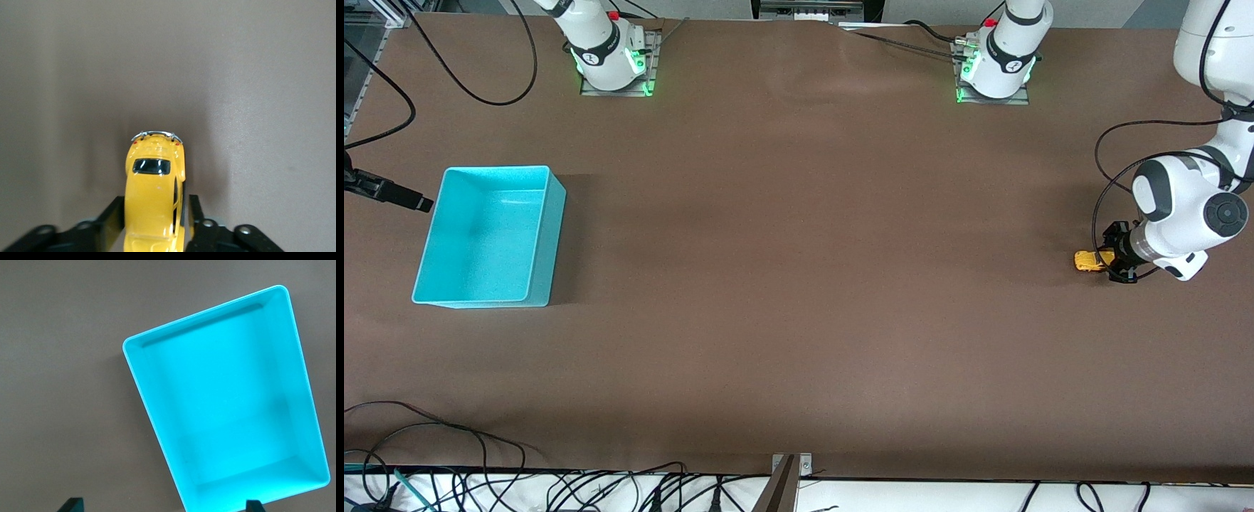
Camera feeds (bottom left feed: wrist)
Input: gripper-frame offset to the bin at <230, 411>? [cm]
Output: right: 9.8 centimetres, up: 0.8 centimetres, forward: 35.3 centimetres
